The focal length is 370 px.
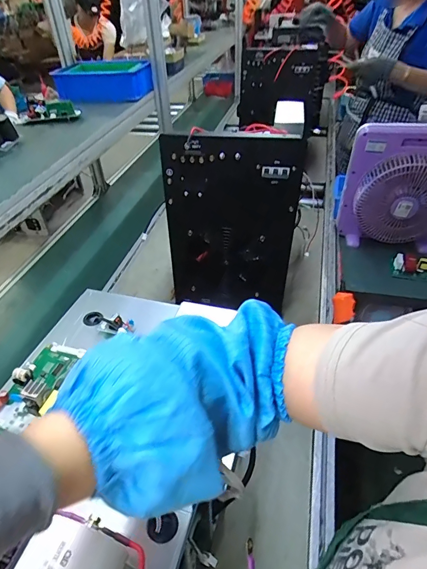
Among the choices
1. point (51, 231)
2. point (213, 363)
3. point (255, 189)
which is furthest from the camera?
point (51, 231)

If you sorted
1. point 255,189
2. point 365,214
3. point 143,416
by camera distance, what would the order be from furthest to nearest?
point 365,214, point 255,189, point 143,416

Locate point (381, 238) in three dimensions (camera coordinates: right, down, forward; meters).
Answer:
(0.514, -0.136, 1.172)

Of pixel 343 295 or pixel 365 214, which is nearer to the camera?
pixel 343 295

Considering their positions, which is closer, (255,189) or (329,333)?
(329,333)

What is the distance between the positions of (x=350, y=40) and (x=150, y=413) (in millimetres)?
1658

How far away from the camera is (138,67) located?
3.936 feet

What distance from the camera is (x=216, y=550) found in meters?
0.580

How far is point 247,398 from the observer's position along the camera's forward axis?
0.801 ft

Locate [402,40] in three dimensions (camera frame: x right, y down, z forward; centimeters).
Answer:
(68.7, -88.5, 145.5)

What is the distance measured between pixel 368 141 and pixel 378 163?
0.066 metres

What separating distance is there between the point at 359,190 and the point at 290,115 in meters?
0.285

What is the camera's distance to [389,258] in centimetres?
110.8

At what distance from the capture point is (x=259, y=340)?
0.864 ft

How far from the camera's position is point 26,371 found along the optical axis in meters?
0.443

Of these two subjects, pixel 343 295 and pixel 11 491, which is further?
pixel 343 295

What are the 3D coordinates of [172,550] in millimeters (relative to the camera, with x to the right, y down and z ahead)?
(-40, 259, 344)

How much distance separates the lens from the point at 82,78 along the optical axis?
3.872 feet

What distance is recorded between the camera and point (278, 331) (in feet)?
0.942

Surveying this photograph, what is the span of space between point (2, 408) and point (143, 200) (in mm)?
1286

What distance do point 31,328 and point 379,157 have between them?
3.770 ft

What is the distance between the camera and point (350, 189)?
112.7 cm

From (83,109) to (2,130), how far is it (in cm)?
24.9
